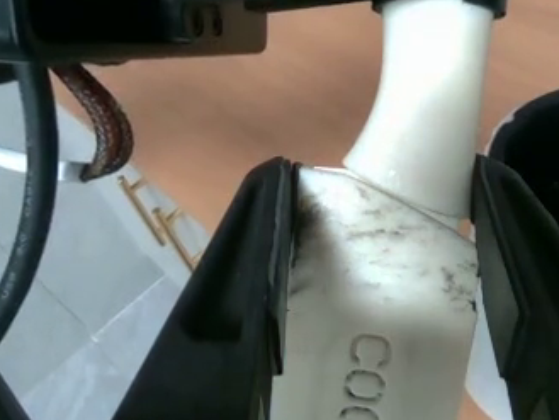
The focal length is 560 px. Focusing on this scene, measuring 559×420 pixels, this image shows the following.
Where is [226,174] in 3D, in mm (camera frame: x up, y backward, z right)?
(40, -633, -57)

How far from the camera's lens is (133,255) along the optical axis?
1353 mm

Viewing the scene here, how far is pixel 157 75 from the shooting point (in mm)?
789

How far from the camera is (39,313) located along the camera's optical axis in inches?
49.97

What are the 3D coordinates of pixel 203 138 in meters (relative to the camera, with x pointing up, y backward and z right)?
(0.086, -0.683, -0.090)

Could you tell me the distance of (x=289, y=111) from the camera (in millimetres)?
679

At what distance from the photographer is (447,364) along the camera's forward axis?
0.130 meters

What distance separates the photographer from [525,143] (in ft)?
0.995

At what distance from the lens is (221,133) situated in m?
0.681

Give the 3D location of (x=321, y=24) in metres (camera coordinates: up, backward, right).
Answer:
(0.264, -0.784, 0.061)

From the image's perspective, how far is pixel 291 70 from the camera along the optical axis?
73.2cm

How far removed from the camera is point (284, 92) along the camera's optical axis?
2.315 feet
